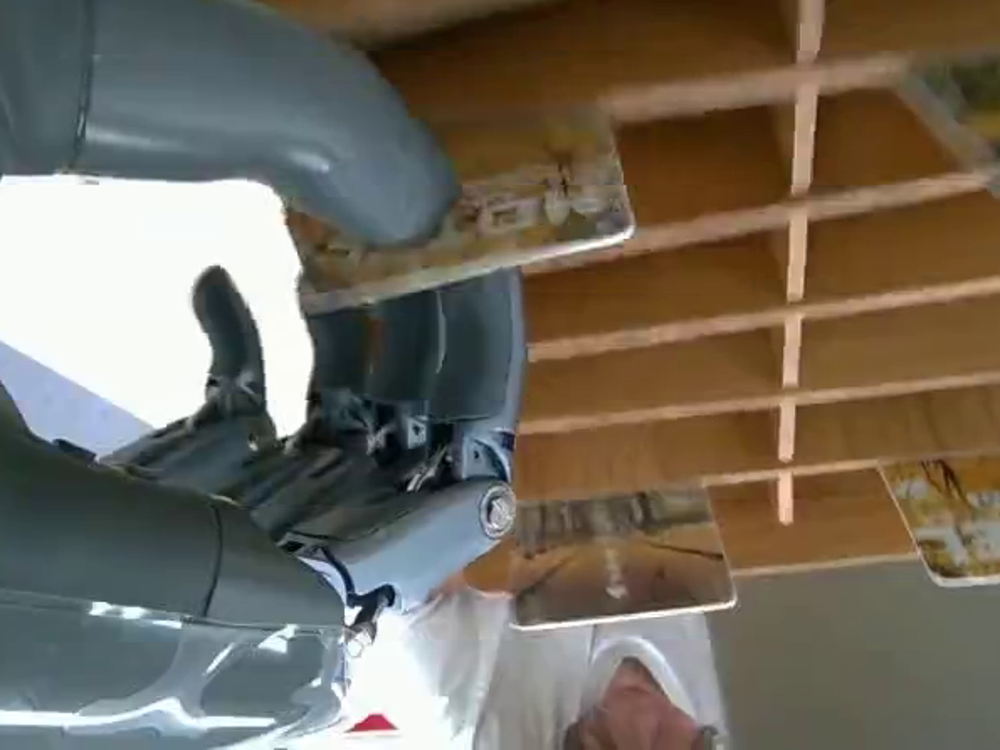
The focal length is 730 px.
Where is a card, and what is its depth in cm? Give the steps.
Location: (619, 557)
Endpoints: (509, 569), (721, 545)
Span in the image = sqrt((721 - 509)^2 + (569 - 545)^2) = 213 px
Real span ≈ 5.4 cm
Distance = focal length * real span / span in the image = 730 * 5.4 / 213 = 18.5 cm
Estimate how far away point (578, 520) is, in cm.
20.0
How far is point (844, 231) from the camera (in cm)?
16.4
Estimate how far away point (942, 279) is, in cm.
15.2
